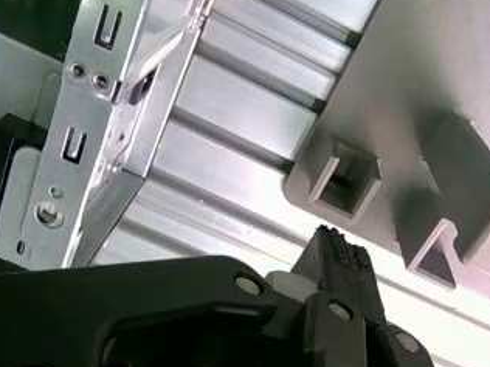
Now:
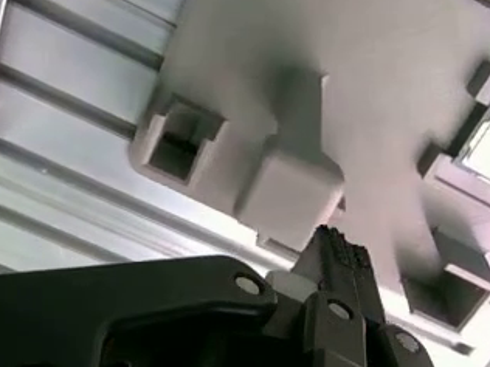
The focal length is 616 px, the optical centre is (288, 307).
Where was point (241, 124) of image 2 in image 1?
[392, 162]
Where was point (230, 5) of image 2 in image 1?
[392, 59]
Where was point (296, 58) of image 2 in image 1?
[447, 104]
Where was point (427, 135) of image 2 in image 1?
out of view
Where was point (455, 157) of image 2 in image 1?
out of view
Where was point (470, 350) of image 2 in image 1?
out of view
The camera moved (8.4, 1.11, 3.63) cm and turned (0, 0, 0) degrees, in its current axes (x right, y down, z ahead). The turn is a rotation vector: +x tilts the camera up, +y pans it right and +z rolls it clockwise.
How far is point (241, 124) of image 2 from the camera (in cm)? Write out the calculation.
Match in image 1: (392, 162)
Lens distortion: small
Without the rotation = (392, 162) rotated by (0, 0, 0) degrees = (392, 162)
Shift in x = 392 - 241 = 151 px
Pixels from centre = 392 - 288 = 104 px
Depth = (focal length · move right - pixels from centre · move ahead) / shift = (616 · 8.4 - 104 · 3.63) / 151 = (5174.4 - 377.52) / 151 = 4796.88 / 151 = 31.8 cm
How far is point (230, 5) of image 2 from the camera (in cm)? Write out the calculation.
Match in image 1: (392, 59)
Lens distortion: small
Without the rotation = (392, 59) rotated by (0, 0, 0) degrees = (392, 59)
Shift in x = 392 - 230 = 162 px
Pixels from centre = 392 - 288 = 104 px
Depth = (focal length · move right - pixels from centre · move ahead) / shift = (616 · 8.4 - 104 · 3.63) / 162 = (5174.4 - 377.52) / 162 = 4796.88 / 162 = 29.6 cm
